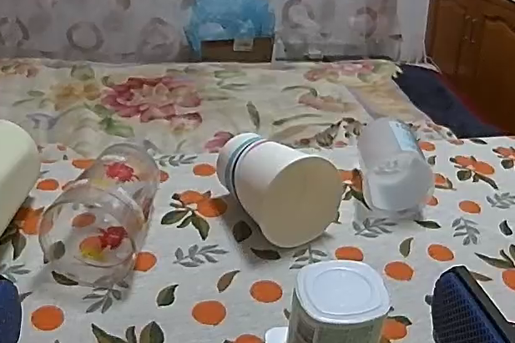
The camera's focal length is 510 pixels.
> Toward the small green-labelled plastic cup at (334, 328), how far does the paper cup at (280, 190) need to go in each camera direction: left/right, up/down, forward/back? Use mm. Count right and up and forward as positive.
14, -51, -122
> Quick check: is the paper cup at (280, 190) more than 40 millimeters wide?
Yes.
